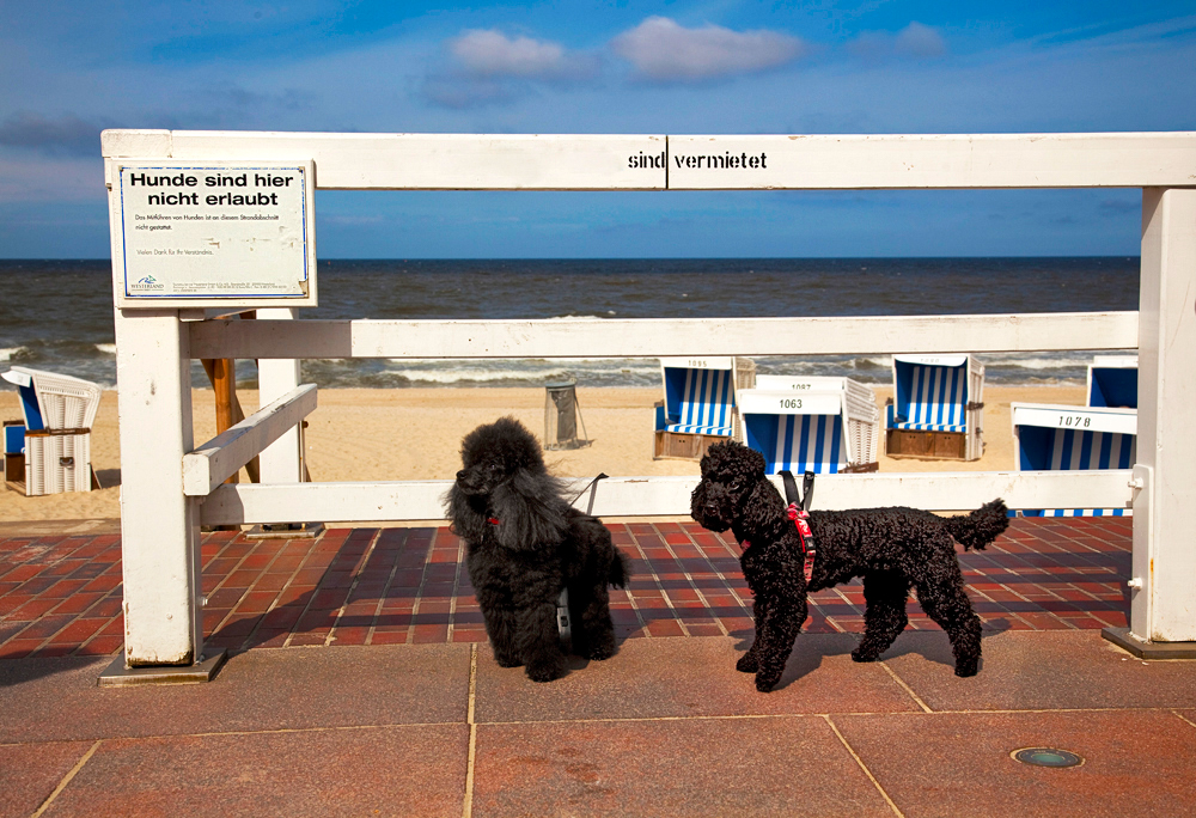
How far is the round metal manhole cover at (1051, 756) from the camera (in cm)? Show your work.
Edge pixels: (1010, 753), (1082, 762)
True size ~ 23.2 cm
Size in the image = sqrt((1082 - 1010)**2 + (762 - 753)**2) = 73 px
Focal length ~ 1010 px
Distance = focal length * true size / size in the image = 1010 * 23.2 / 73 = 321.0 cm
